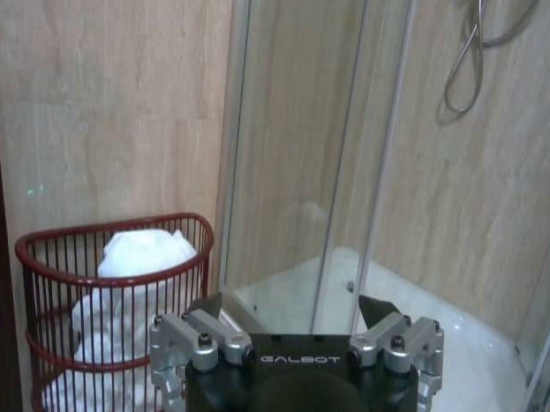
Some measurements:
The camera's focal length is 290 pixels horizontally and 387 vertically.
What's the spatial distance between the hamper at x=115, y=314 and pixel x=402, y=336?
About 61.2 centimetres.
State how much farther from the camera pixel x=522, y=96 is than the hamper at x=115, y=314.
About 46.0 centimetres.
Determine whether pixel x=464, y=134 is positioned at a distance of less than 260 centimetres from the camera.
Yep.
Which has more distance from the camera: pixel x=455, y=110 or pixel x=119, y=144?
Pixel x=455, y=110.
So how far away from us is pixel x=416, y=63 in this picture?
About 127.9 centimetres.
